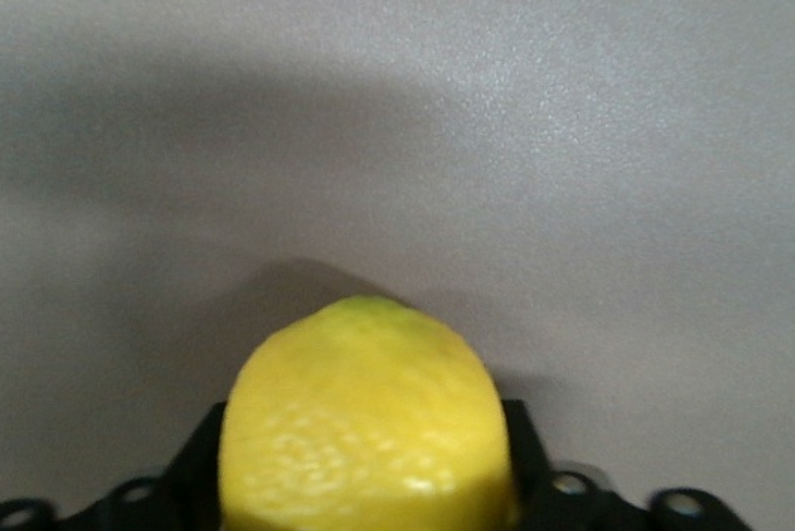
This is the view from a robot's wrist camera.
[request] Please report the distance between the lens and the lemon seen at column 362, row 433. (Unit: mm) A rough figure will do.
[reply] 103
